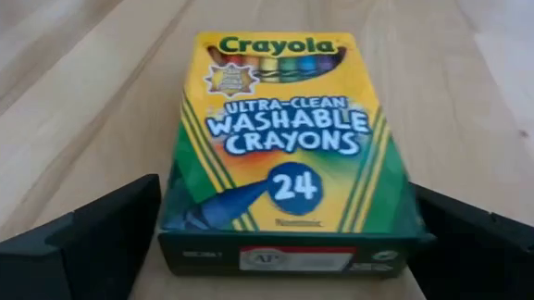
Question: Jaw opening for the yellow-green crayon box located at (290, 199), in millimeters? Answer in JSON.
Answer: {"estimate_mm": 67}

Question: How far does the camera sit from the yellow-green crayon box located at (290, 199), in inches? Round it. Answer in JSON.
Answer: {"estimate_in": 3}

